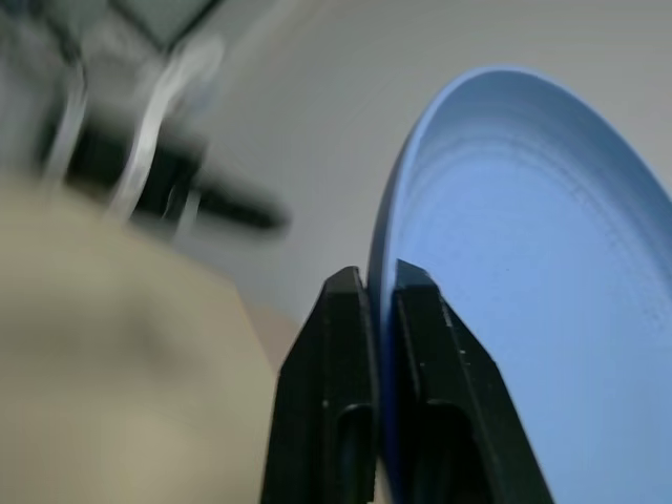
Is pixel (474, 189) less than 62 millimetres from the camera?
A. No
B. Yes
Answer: A. No
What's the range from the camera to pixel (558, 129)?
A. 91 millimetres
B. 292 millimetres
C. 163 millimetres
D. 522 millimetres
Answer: C. 163 millimetres
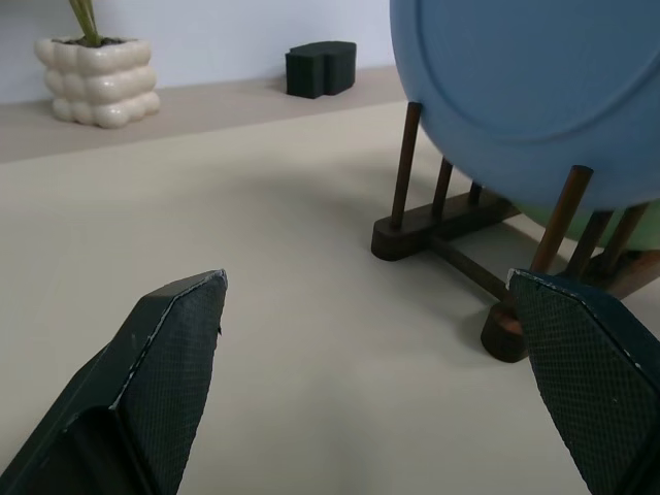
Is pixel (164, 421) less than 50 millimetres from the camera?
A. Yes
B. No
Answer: B. No
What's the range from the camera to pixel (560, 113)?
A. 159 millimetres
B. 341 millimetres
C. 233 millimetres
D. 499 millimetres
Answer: A. 159 millimetres
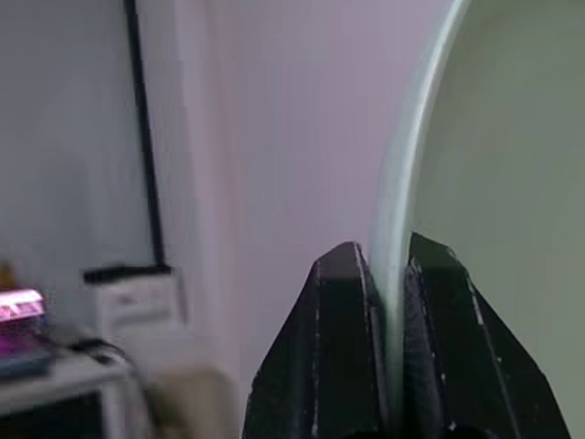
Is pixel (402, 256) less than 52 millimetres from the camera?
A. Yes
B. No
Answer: B. No
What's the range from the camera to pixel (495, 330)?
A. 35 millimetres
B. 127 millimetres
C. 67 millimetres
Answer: C. 67 millimetres
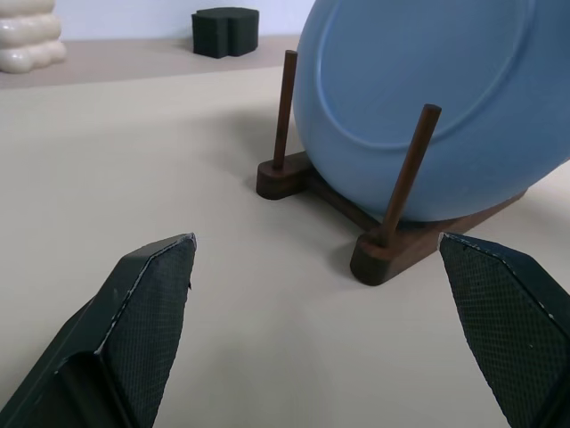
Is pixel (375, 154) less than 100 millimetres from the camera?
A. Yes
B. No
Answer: B. No
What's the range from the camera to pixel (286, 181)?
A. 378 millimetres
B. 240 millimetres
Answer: B. 240 millimetres
